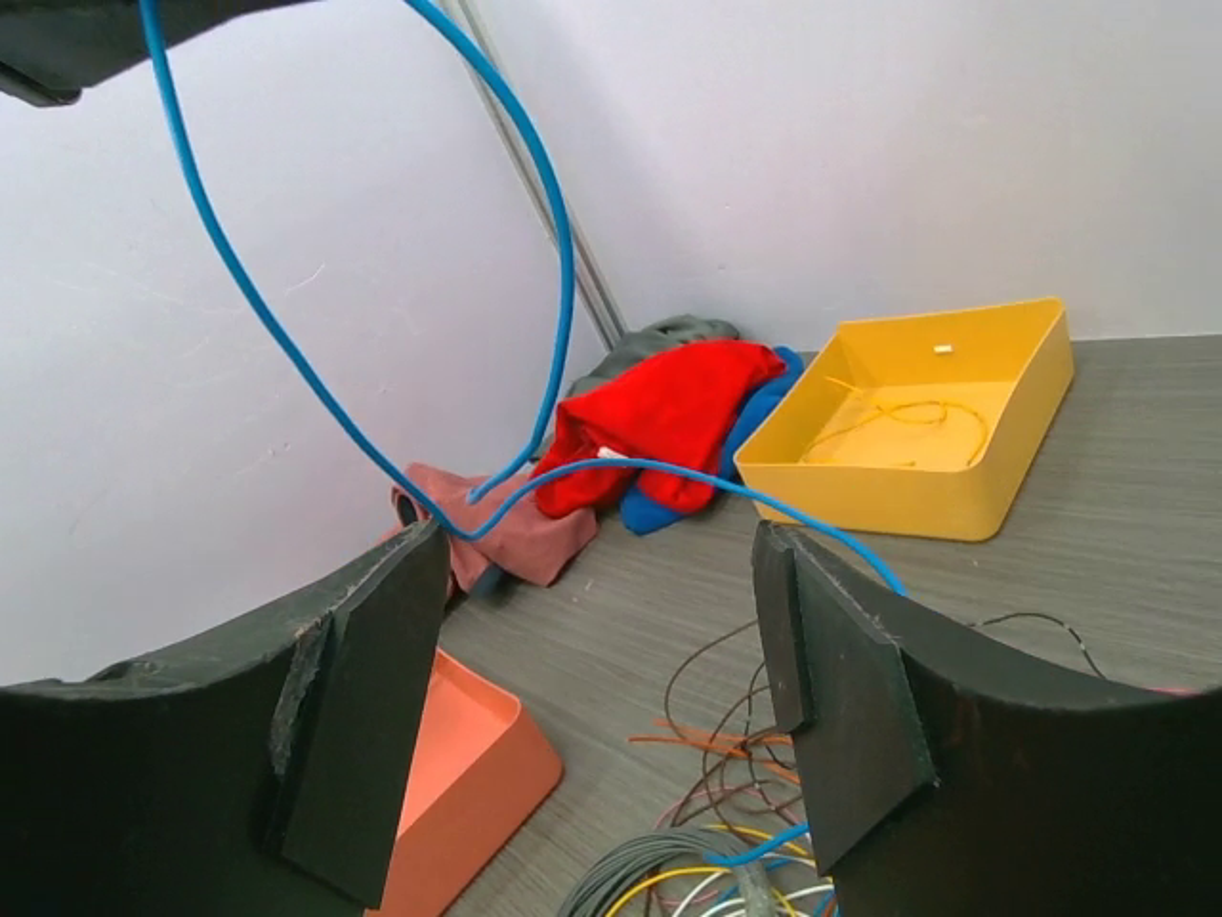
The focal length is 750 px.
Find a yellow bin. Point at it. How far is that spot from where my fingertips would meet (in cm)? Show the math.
Where the fingertips would meet: at (599, 548), depth ≈ 14.9 cm
Yellow bin: at (909, 430), depth ≈ 59.4 cm
Forward = object depth - fingertip depth = 59.4 - 14.9 = 44.5 cm
Right of the fingertips ≈ 23.8 cm
Down from the fingertips ≈ -3.9 cm
Straight-line distance = √(forward² + right² + down²) = √(44.5² + 23.8² + (-3.9)²) = 50.6 cm
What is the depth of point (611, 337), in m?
0.99
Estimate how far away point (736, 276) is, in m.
0.80
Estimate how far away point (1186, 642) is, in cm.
35.1
